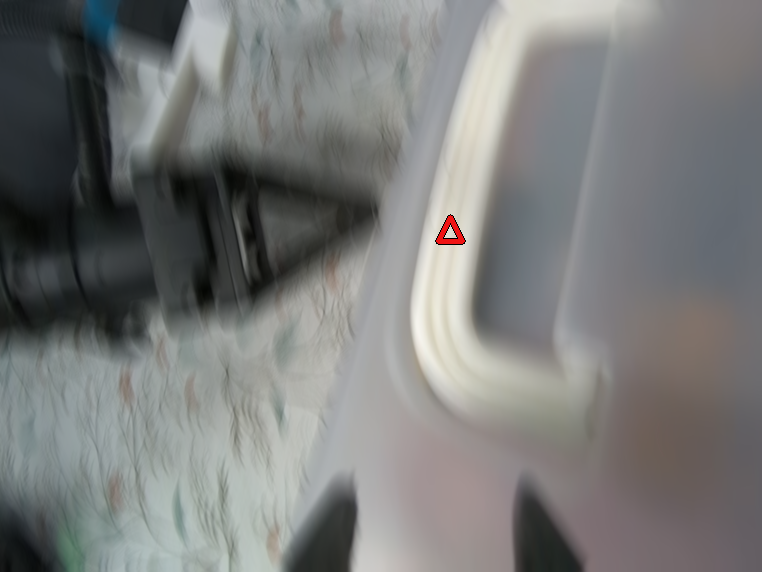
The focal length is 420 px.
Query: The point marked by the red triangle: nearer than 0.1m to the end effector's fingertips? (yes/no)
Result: Yes.
